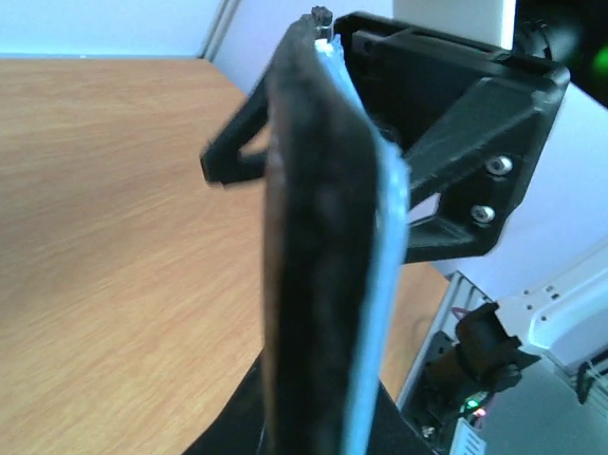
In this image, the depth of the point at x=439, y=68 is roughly 145 millimetres.
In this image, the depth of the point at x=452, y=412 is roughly 527 millimetres.
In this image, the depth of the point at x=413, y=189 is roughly 115 millimetres.
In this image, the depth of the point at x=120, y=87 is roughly 663 millimetres.
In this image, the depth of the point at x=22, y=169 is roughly 461 millimetres.
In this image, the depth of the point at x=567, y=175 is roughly 681 millimetres.
